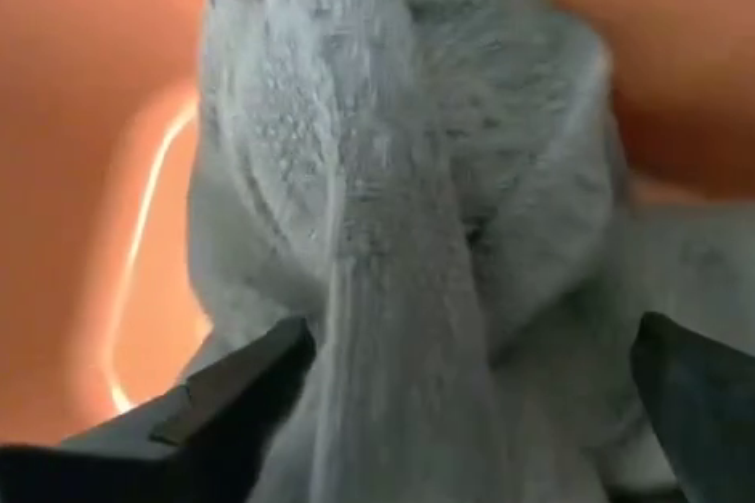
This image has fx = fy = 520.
would moving the gripper left put more distance between it and the orange basket at [36, 200]? Yes or no?

No.

Pick the orange basket at [36, 200] as your reference: is the dark grey towel at [405, 151] to the left or to the right in the frame?

Right.

The dark grey towel at [405, 151] doesn't move, so does the orange basket at [36, 200] have to travel farther from the camera or closer to the camera to get to it?

Closer.

